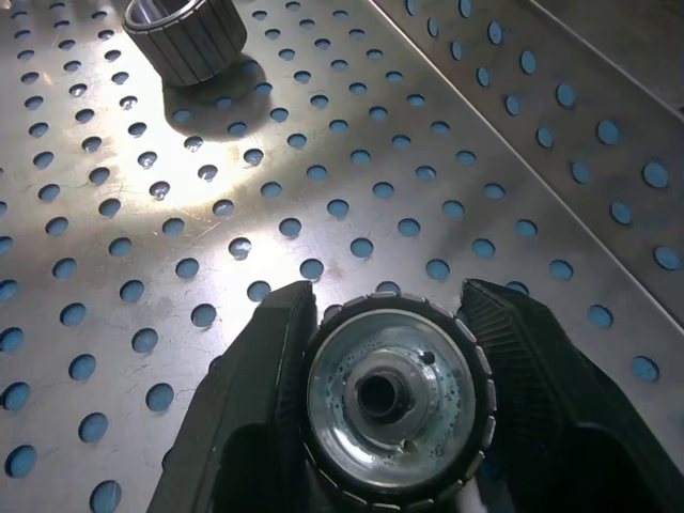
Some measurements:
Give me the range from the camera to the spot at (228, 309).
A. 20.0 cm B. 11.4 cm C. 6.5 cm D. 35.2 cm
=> B.
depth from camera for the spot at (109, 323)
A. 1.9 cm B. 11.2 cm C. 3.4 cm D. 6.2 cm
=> B.
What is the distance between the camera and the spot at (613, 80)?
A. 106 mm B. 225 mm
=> A.
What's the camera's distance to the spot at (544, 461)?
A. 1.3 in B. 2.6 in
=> B.
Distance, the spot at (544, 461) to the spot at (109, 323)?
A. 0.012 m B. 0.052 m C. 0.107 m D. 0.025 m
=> C.
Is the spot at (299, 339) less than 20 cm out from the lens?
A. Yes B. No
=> A.
